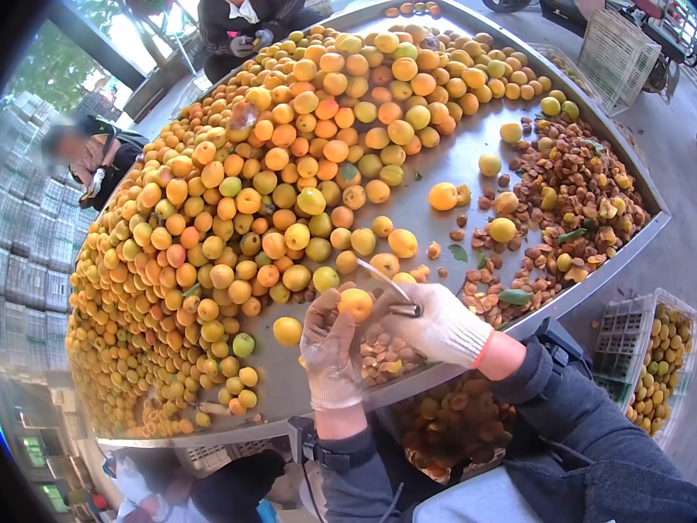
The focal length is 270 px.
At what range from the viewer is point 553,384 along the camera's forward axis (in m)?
0.209

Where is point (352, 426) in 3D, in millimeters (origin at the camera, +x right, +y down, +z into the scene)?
(1, 196, 277)

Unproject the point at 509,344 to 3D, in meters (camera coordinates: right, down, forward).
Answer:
(0.164, 0.086, 0.231)

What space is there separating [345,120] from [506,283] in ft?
1.297

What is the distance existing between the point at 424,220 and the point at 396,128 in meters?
0.170

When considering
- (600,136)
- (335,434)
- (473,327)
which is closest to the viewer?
(473,327)

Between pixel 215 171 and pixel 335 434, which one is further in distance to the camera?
pixel 215 171

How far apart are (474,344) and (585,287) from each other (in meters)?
0.248

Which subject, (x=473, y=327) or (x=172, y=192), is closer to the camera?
(x=473, y=327)

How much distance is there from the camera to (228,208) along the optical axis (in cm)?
43.5

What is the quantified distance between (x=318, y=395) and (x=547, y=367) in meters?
0.257

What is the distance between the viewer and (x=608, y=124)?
317mm

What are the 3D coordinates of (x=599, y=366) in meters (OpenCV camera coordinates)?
(0.797, 0.343, 0.522)

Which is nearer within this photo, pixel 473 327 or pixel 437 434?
pixel 473 327

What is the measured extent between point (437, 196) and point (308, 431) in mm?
400

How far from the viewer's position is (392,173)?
0.450 meters

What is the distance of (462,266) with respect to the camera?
15.82 inches

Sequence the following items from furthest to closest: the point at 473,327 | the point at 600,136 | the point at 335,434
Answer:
the point at 600,136, the point at 335,434, the point at 473,327

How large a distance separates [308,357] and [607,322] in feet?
3.157

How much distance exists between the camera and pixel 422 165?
489mm

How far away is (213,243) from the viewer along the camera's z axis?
43.9cm

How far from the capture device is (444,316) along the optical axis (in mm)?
248

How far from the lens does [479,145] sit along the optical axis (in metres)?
0.449
